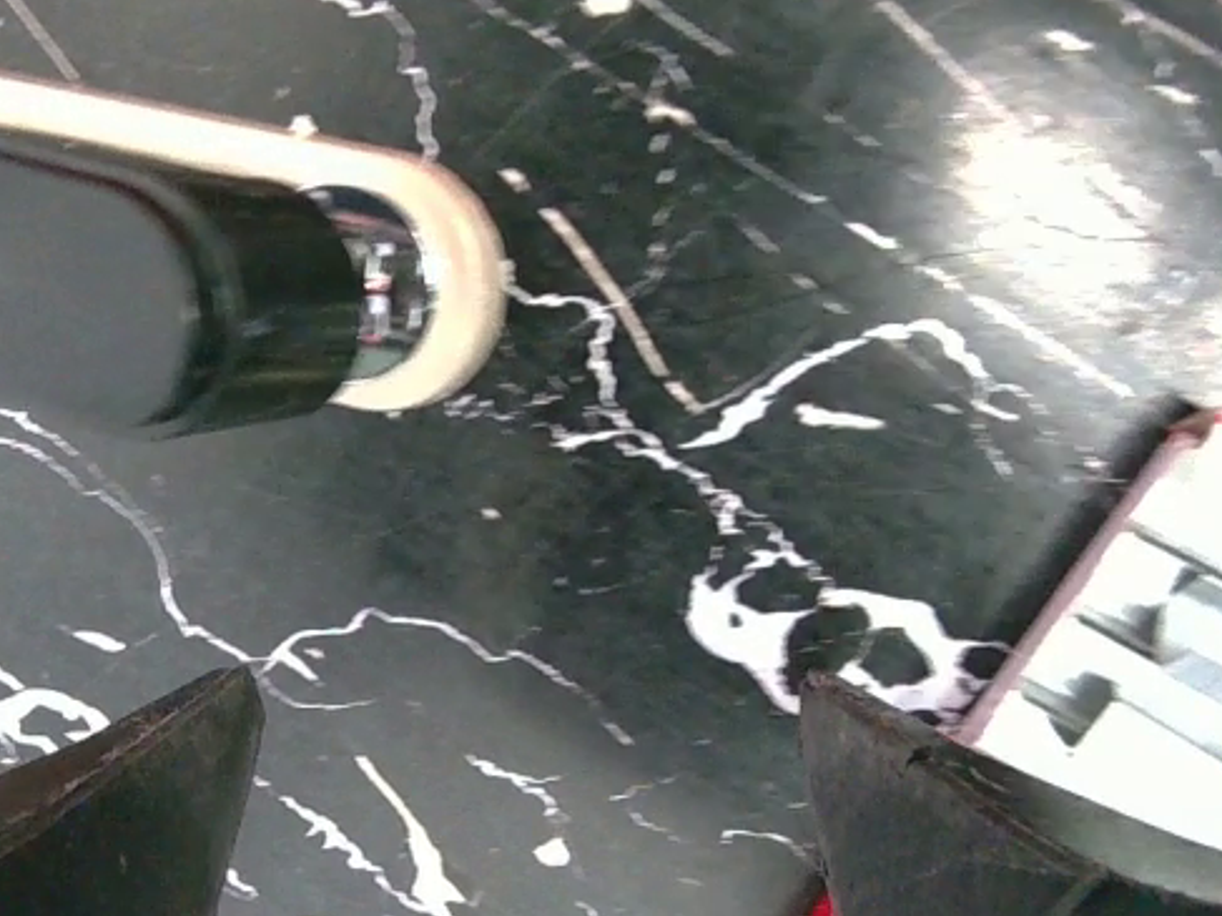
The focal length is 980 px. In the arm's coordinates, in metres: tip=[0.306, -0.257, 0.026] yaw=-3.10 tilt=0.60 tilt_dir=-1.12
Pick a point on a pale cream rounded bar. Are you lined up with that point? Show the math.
Pale cream rounded bar: at (457, 234)
Spot straight below the gripper: (547, 653)
Gap right in the picture ~ -0.011 m
Gap up in the picture ~ 0.066 m
Picture right, in the arm's axes = (cos(yaw), sin(yaw)) = (cos(-3.10), sin(-3.10)) = (-0.999, -0.042)
Picture up, in the arm's axes = (-sin(yaw), cos(yaw)) = (0.042, -0.999)
Move = gap right * picture right + gap up * picture up = -0.011 * (-0.999, -0.042) + 0.066 * (0.042, -0.999) = (0.014, -0.065) m
New position = tip + move = (0.306, -0.257) + (0.014, -0.065) = (0.320, -0.322) m
Length of the move = sqrt(0.014**2 + (-0.065)**2) = 0.066 m
Lined up (within 0.02 m)? 0.066 >= 0.02, so no
